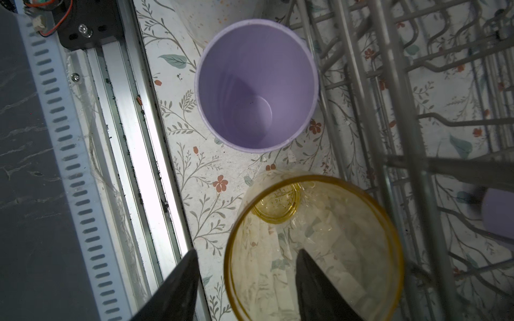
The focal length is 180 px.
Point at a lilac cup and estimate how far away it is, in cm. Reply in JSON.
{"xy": [263, 54], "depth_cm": 14.1}
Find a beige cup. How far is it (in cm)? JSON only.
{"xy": [206, 16], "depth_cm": 14.1}
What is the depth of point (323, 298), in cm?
6.4
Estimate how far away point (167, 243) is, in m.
0.225
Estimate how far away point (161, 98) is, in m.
0.218
